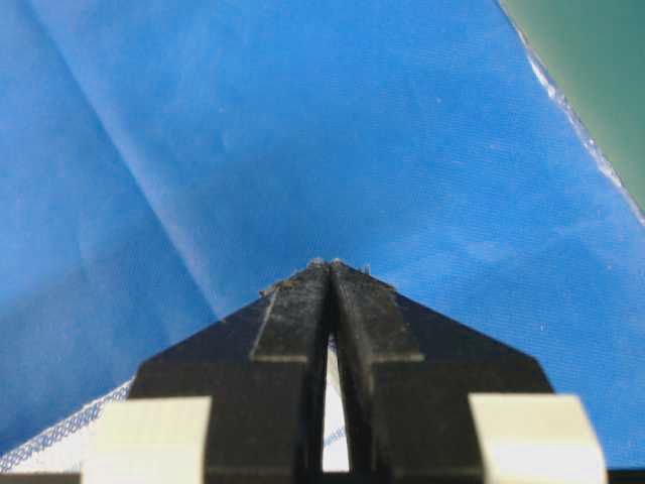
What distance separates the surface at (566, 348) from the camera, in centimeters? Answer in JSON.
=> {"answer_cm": 27.0}
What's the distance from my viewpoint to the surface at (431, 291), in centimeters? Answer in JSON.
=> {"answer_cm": 27.2}
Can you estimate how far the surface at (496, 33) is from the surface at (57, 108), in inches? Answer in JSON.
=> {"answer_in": 7.7}
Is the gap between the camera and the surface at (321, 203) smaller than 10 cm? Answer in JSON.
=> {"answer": false}
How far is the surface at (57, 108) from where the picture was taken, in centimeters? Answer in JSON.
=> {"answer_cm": 28.0}
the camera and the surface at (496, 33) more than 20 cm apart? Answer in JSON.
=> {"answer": true}
